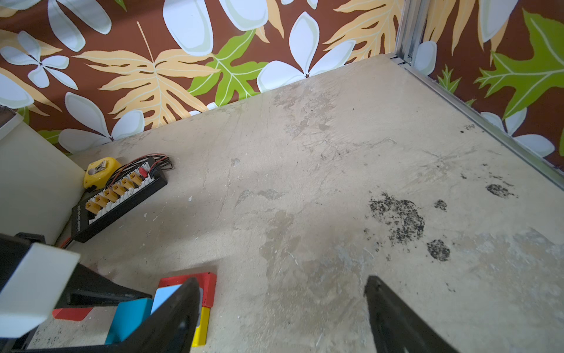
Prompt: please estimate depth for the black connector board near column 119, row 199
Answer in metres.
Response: around 0.320 meters

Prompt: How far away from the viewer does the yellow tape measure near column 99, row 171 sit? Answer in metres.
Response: around 0.355 meters

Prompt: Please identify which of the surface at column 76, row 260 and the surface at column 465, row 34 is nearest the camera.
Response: the surface at column 76, row 260

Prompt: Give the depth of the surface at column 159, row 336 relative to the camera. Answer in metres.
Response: around 0.068 meters

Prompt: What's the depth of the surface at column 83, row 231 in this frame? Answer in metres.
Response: around 0.284 meters

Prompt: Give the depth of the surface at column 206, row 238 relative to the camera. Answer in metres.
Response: around 0.252 meters

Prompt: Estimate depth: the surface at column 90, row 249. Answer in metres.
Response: around 0.282 meters

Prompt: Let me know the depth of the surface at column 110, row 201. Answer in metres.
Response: around 0.312 meters

